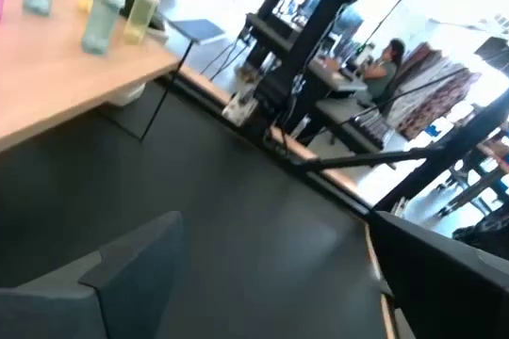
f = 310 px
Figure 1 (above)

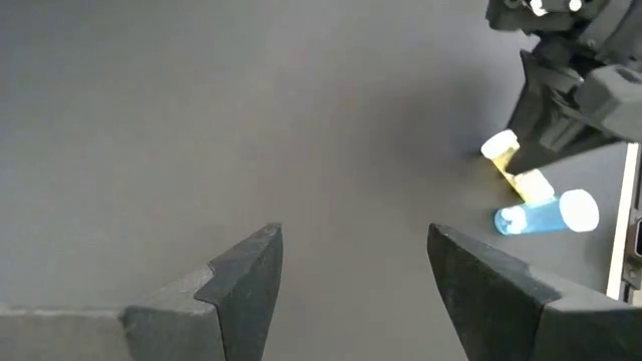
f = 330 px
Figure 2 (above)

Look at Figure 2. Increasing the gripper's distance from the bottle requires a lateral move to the left.
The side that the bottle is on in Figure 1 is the left.
